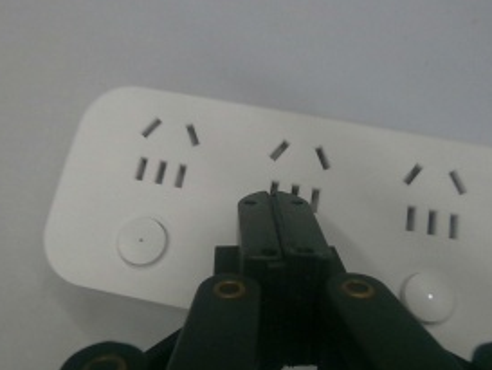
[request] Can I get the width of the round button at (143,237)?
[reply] 1.4 centimetres
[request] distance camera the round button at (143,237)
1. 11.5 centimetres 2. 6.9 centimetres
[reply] 1
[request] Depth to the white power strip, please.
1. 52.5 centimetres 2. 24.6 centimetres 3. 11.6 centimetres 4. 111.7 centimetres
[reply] 3
